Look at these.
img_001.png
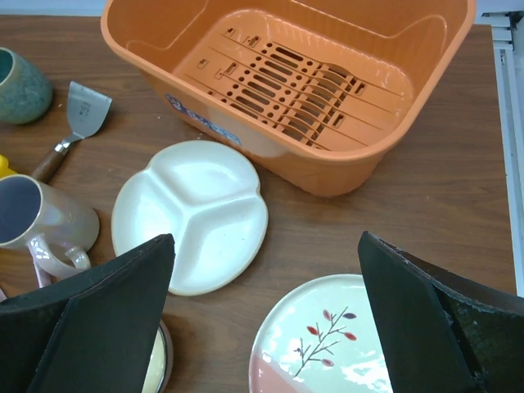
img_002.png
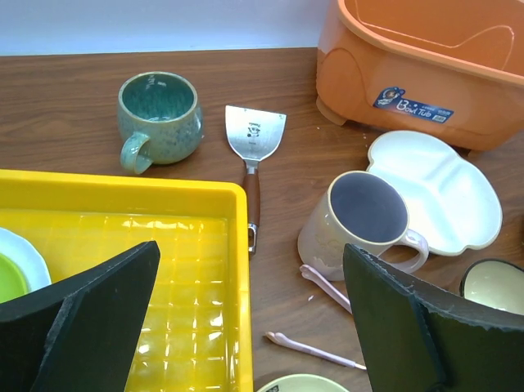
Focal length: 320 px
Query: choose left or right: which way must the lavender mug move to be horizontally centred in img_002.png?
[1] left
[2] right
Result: 1
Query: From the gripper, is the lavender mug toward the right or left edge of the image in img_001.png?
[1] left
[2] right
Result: 1
